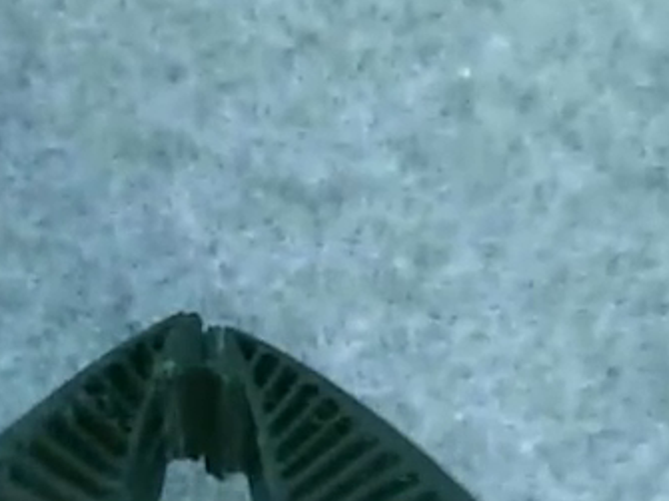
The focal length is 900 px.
Q: Which one is more distant from the lens: the point at (316, 358) or the point at (162, 432)?
A: The point at (316, 358).
Q: What's the z-distance of the point at (42, 306) from the camera?
A: Roughly 13.2 cm.
Q: What depth does the camera see the point at (74, 56) at?
A: Roughly 13.3 cm.
Q: how far away is the point at (272, 116) from the point at (74, 56)
A: Roughly 3.1 cm.
